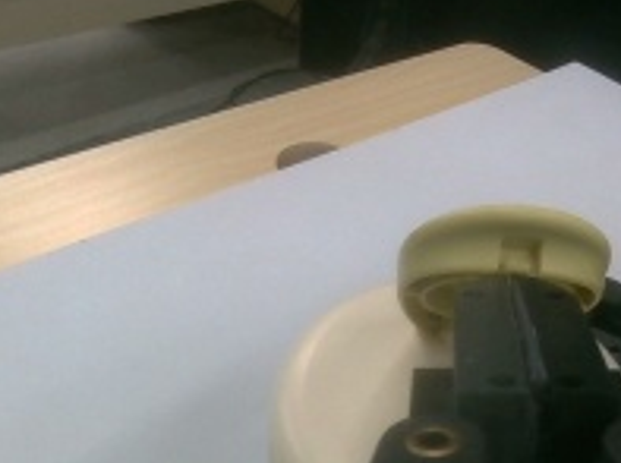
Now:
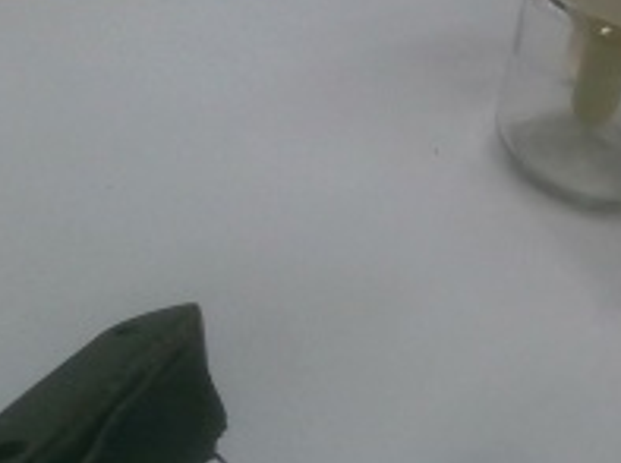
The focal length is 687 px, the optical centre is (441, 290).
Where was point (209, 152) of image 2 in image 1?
out of view
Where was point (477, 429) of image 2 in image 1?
out of view
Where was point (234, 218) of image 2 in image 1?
out of view
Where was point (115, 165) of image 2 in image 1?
out of view
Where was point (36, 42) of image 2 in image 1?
out of view
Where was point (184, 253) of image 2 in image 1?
out of view
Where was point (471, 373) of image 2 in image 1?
out of view
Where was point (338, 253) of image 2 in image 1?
out of view
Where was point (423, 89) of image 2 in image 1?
out of view
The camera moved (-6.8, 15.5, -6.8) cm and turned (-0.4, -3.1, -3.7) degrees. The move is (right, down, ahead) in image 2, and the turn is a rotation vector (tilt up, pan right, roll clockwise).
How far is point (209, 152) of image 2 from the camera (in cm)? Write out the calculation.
In image 1: out of view, so can't triangulate
Depth by eye ~ 25.0 cm
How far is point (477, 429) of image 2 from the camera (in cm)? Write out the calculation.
In image 1: out of view, so can't triangulate
Depth by eye ~ 18.3 cm
